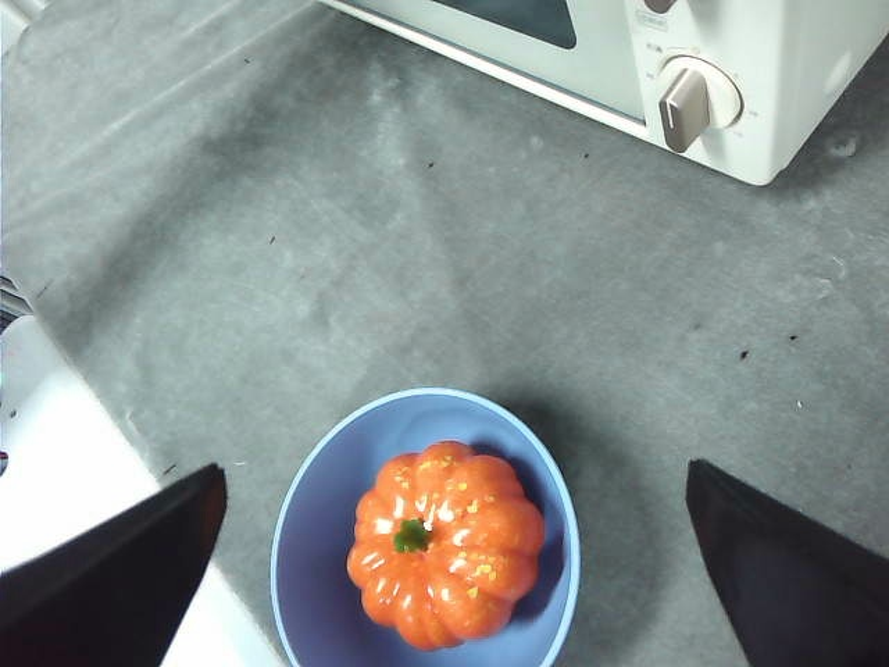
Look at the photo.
how far ahead of the gripper tips is the blue bowl @ (325, 628) along its axis
Options: 10.4 cm | 16.1 cm
Answer:
10.4 cm
how far ahead of the gripper tips is the orange pumpkin @ (449, 528) along its axis
Options: 13.8 cm | 19.9 cm | 9.6 cm | 6.7 cm
Answer:
9.6 cm
What's the image-vertical offset of the orange pumpkin @ (449, 528) from the gripper's line in the wrist camera?
Options: down: 8.8 cm | up: 8.8 cm
Answer:
down: 8.8 cm
For a straight-on approach to the blue bowl @ (325, 628), what lateral and vertical repositioning does the gripper need first?
Options: right: 5.7 cm, down: 14.7 cm | right: 5.7 cm, up: 14.7 cm | left: 5.7 cm, up: 14.7 cm | left: 5.7 cm, down: 14.7 cm
Answer:
left: 5.7 cm, down: 14.7 cm
sideways offset the orange pumpkin @ (449, 528) vs gripper
Answer:
left: 0.3 cm
